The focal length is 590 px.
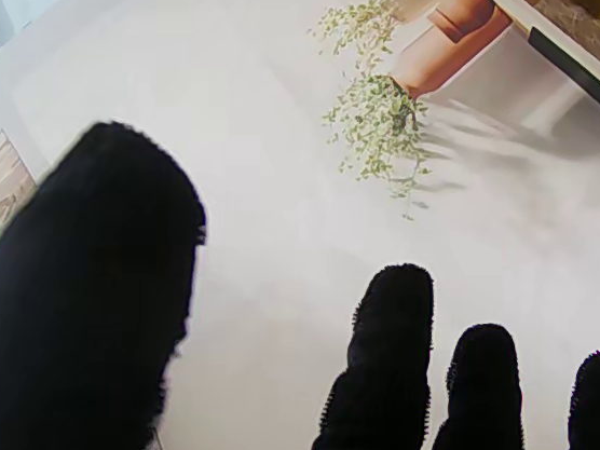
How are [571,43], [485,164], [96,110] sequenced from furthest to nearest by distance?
[96,110]
[485,164]
[571,43]

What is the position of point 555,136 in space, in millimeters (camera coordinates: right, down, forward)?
(289, -103, 634)

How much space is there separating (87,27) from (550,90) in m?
0.823

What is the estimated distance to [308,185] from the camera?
78.3 cm

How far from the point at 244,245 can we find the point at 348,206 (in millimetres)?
149

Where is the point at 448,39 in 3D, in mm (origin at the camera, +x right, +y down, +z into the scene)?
(193, -240, 755)

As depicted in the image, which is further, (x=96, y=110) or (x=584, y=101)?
(x=96, y=110)

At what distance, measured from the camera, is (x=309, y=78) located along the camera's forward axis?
84.7 centimetres

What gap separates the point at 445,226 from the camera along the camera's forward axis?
66.7 cm

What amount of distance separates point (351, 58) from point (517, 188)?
1.022 ft

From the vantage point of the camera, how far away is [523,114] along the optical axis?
26.18 inches

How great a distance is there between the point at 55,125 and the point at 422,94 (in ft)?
2.081

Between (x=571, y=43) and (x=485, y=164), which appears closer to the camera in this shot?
(x=571, y=43)

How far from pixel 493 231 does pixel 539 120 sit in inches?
5.69

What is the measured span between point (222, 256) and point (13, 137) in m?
0.518

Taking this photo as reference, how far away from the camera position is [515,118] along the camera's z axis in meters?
0.669

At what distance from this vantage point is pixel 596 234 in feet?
1.869

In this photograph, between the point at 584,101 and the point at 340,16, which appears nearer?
the point at 584,101

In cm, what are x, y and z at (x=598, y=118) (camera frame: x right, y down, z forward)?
(33.1, -12.2, 61.2)

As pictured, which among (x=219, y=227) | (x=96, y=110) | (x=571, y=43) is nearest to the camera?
(x=571, y=43)

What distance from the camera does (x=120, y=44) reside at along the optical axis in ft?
3.543

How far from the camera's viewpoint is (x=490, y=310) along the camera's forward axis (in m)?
0.602

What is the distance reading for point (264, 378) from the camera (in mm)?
707
